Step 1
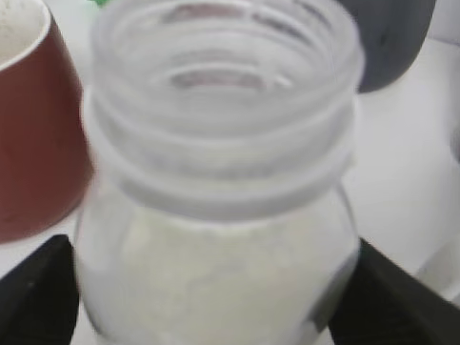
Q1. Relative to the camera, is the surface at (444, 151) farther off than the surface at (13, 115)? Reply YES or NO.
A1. YES

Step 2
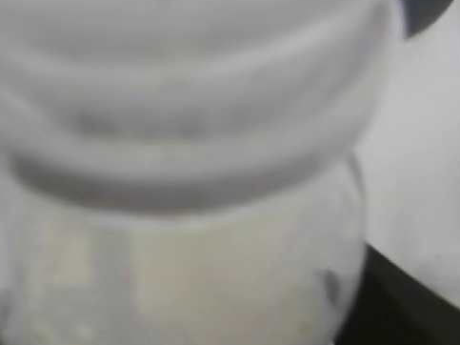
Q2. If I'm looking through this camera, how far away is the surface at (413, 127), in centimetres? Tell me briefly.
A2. Looks like 21.1 cm.

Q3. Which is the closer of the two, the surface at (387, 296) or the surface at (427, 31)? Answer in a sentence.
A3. The surface at (387, 296) is nearer the lens.

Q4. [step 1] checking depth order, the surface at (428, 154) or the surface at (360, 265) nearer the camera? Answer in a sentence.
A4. The surface at (360, 265) is nearer the lens.

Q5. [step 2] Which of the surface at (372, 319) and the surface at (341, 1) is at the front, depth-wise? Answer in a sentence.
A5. I'd say the surface at (372, 319).

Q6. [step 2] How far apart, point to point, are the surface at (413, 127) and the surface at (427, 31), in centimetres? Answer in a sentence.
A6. I get 7.5 cm.

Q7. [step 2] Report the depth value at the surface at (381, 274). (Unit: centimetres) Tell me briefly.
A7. Close to 9.6 cm.

